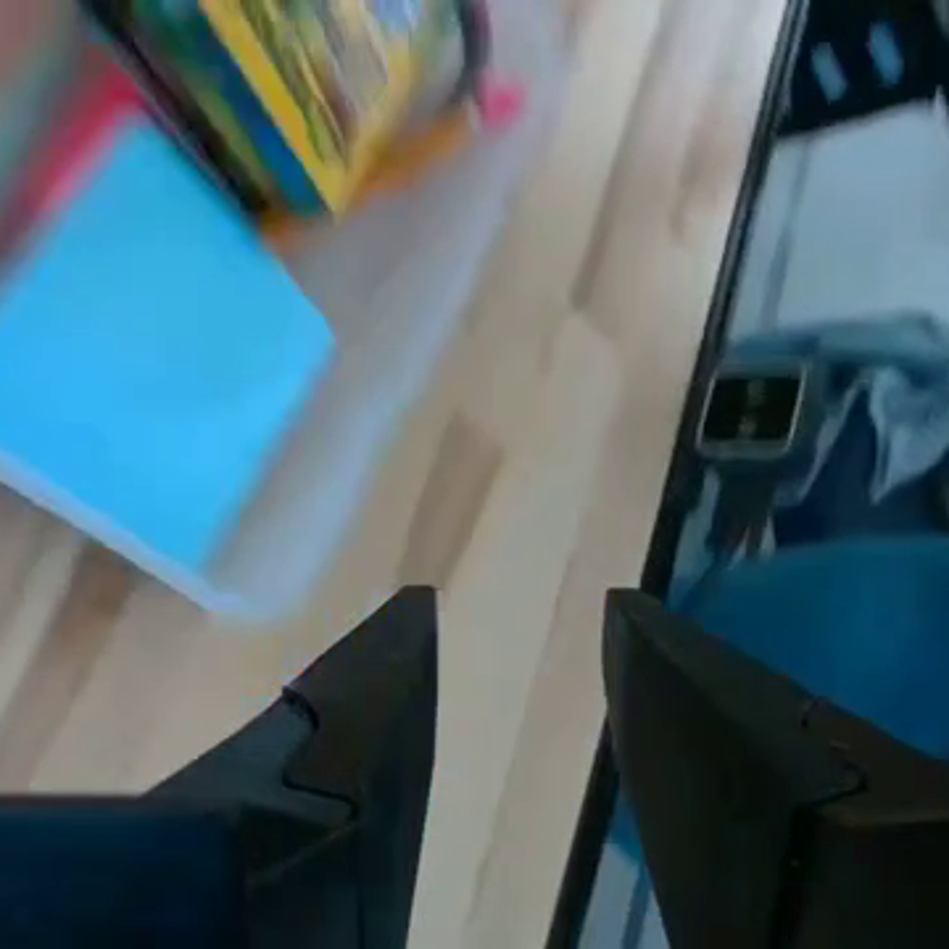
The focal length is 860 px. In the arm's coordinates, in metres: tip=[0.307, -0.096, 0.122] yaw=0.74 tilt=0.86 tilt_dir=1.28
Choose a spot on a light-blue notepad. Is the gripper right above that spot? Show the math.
Light-blue notepad: pixel (148, 359)
Where the gripper would land: (104, 584)
Error right in the image ~ 0.006 m
Error up in the image ~ 0.054 m
Image right, in the arm's axes = (cos(yaw), sin(yaw)) = (cos(0.74), sin(0.74)) = (0.738, 0.674)
Image up, in the arm's axes = (-sin(yaw), cos(yaw)) = (-0.674, 0.738)
Move = error right * image right + error up * image up = 0.006 * (0.738, 0.674) + 0.054 * (-0.674, 0.738) = (-0.032, 0.044) m
New position = tip + move = (0.307, -0.096) + (-0.032, 0.044) = (0.275, -0.052) m
Length of the move = sqrt((-0.032)**2 + 0.044**2) = 0.054 m
Lined up (within 0.02 m)? 0.054 >= 0.02, so no
